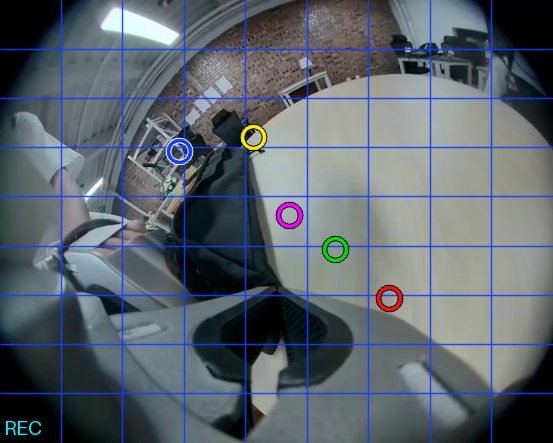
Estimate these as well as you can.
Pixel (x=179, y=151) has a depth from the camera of 204.6 cm.
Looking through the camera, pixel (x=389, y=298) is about 7.3 cm away.
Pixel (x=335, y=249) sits 11.2 cm from the camera.
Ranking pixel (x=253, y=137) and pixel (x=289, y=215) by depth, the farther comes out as pixel (x=253, y=137).
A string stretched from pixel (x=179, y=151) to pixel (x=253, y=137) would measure 267.5 cm.
